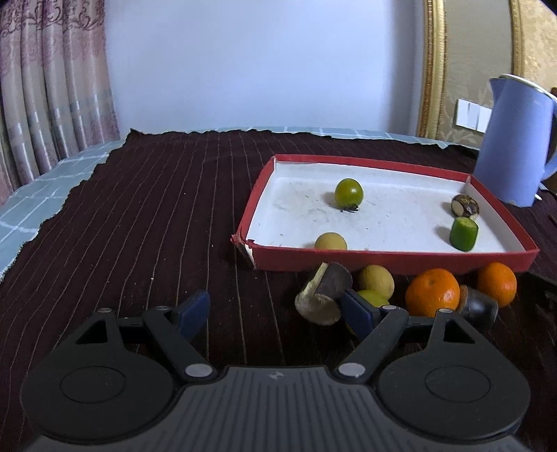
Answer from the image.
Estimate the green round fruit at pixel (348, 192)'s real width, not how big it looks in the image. around 33 mm
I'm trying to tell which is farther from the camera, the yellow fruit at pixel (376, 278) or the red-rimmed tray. the red-rimmed tray
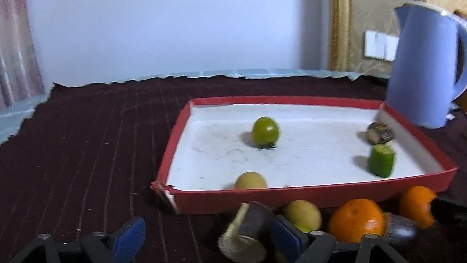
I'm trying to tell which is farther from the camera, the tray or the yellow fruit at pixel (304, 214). the tray
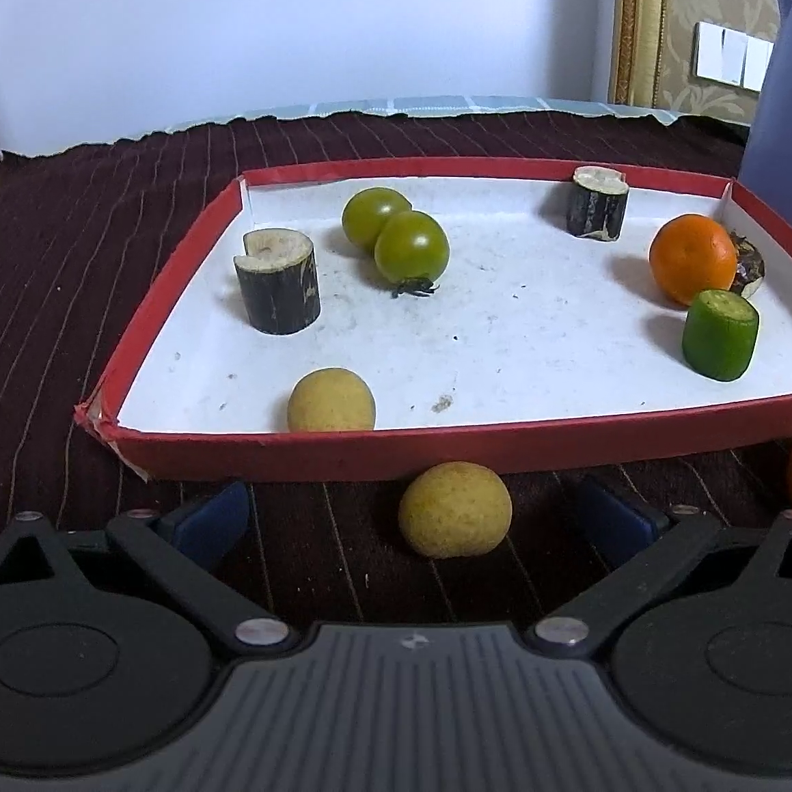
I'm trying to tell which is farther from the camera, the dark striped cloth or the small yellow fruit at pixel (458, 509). the dark striped cloth
